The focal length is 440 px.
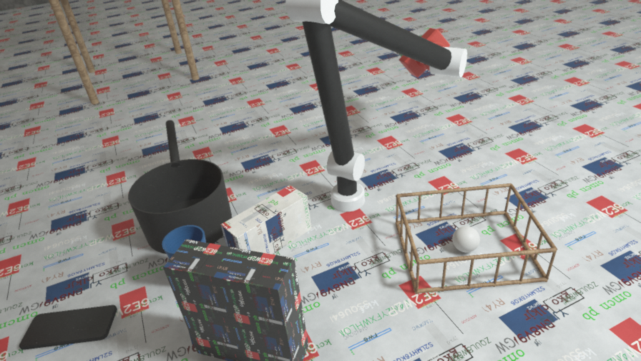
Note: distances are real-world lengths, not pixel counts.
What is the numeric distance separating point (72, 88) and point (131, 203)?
3.827 feet

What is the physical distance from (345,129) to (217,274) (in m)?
0.411

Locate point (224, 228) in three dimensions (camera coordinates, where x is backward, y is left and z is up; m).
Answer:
(-0.857, 0.184, -0.093)

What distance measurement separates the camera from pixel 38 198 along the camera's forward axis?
116.3cm

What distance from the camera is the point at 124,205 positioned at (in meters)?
1.103

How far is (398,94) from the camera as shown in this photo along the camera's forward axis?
149.6 centimetres

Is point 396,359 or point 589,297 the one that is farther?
point 589,297

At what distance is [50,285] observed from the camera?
35.31 inches

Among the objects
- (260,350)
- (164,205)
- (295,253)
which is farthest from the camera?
(164,205)

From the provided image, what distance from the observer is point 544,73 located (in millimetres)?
1535

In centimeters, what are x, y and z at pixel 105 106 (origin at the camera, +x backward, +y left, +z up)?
(-162.3, 78.5, 27.0)

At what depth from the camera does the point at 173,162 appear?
3.375 ft

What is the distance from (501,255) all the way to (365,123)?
0.686 meters

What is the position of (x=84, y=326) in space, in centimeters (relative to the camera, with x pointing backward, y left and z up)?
(-79.5, 42.3, -26.0)

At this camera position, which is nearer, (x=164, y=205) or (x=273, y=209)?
(x=273, y=209)

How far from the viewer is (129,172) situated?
122.7 centimetres

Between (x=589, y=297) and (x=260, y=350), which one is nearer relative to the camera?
(x=260, y=350)

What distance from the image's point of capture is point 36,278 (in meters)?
0.916

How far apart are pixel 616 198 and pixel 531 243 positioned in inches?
10.19

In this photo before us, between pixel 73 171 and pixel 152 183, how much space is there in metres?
0.398

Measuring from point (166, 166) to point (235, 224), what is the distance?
279mm

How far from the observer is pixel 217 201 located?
36.61 inches

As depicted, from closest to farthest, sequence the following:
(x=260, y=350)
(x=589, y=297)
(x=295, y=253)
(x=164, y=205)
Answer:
(x=260, y=350)
(x=589, y=297)
(x=295, y=253)
(x=164, y=205)
